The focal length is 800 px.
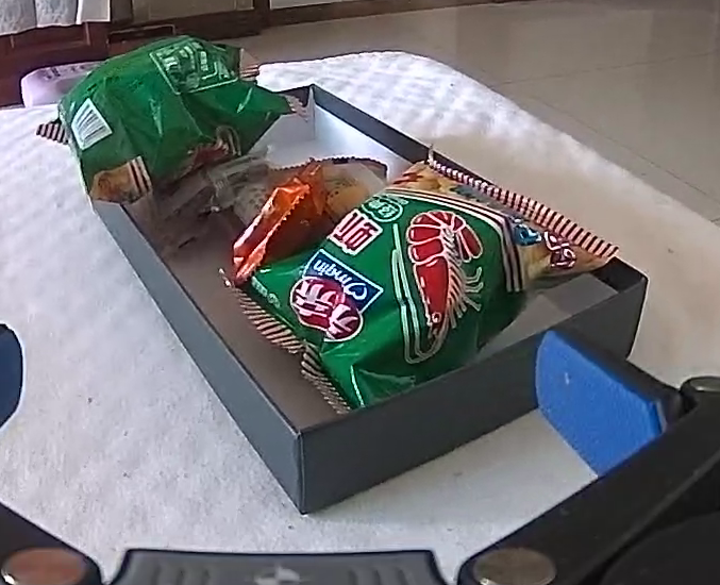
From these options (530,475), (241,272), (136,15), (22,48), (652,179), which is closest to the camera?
(530,475)

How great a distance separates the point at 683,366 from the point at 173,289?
0.229 m

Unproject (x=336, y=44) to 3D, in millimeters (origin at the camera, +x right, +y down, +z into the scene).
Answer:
(-68, -771, 2390)

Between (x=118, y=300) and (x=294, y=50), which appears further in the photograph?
(x=294, y=50)

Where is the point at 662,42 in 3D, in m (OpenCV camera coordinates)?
(1.036, -0.801, 2.448)

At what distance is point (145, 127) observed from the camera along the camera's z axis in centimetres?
37.0

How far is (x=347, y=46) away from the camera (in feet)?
7.735

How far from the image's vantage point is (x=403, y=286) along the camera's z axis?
0.298 meters

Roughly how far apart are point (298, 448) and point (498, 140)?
35.9 cm

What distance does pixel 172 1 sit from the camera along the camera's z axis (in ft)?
7.552

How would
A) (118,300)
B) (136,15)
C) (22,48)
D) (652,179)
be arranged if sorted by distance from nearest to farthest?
(118,300), (652,179), (22,48), (136,15)

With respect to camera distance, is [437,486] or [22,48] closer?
[437,486]

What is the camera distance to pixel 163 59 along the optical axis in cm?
38.1

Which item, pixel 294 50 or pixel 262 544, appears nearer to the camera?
pixel 262 544

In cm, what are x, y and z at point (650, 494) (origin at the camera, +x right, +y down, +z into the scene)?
(3.1, 2.2, 7.8)

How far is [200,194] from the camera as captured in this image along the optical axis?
0.417 m

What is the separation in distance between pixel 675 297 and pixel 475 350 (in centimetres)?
13.2

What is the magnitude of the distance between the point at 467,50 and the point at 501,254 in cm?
216.0

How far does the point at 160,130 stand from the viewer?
14.72 inches

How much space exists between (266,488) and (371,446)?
0.046 m

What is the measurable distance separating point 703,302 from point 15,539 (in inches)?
14.57

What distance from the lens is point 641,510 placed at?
75mm

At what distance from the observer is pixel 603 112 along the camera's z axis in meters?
1.910
